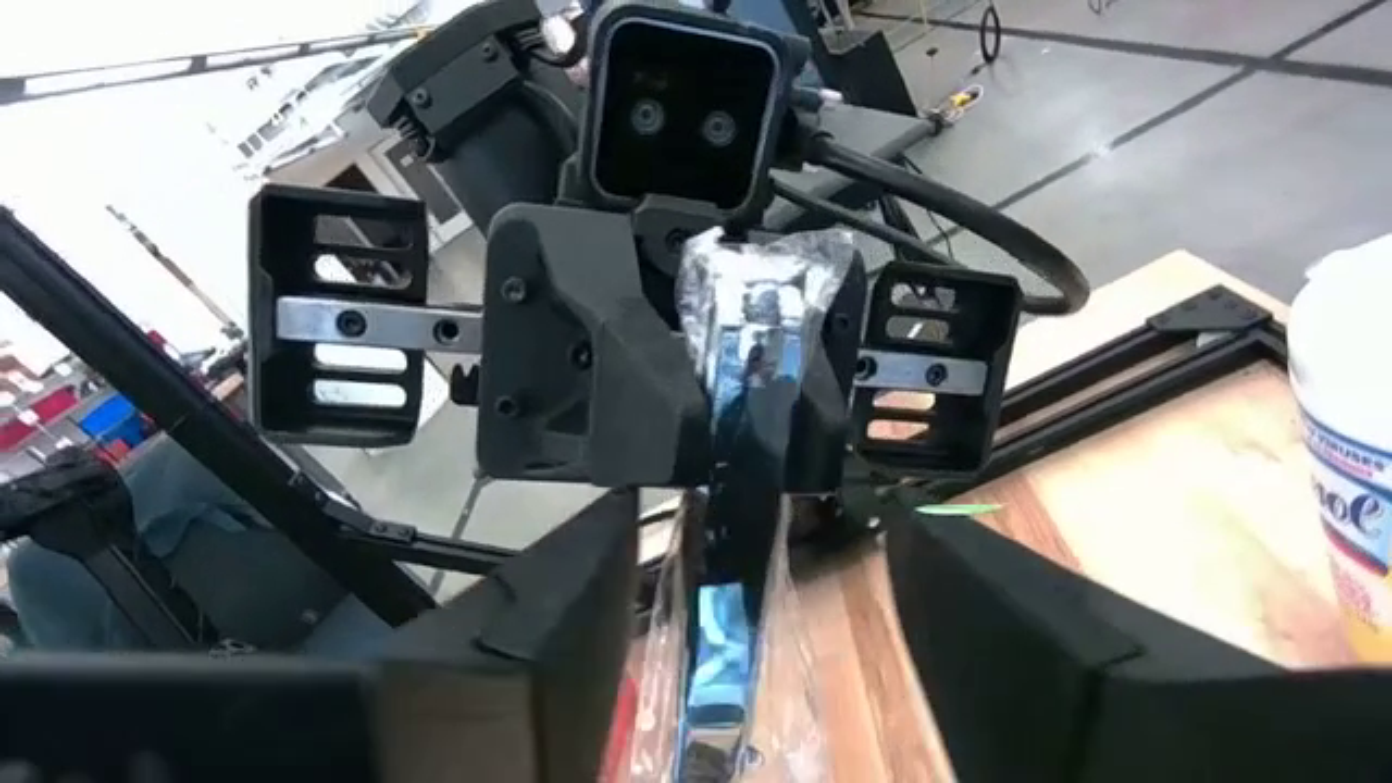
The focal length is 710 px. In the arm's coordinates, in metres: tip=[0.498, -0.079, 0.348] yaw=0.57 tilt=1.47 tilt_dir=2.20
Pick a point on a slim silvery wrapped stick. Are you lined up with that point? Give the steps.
Slim silvery wrapped stick: pixel (736, 327)
Going straight down, the gripper lands at: (764, 514)
Offset right in the image ≈ 0.011 m (measured parallel to the ground, though from here the point appears left of the landing spot)
Offset up in the image ≈ -0.003 m
Image right, in the arm's axes = (cos(yaw), sin(yaw)) = (cos(0.57), sin(0.57)) = (0.842, 0.540)
Image up, in the arm's axes = (-sin(yaw), cos(yaw)) = (-0.540, 0.842)
Move = offset right × image right + offset up × image up = 0.011 × (0.842, 0.540) + (-0.003) × (-0.540, 0.842) = (0.011, 0.003) m
Target = tip + move = (0.498, -0.079) + (0.011, 0.003) = (0.509, -0.076) m
Distance to move = √(0.011² + 0.003²) = 0.011 m
Lined up (within 0.02 m)? 0.011 < 0.02, so yes
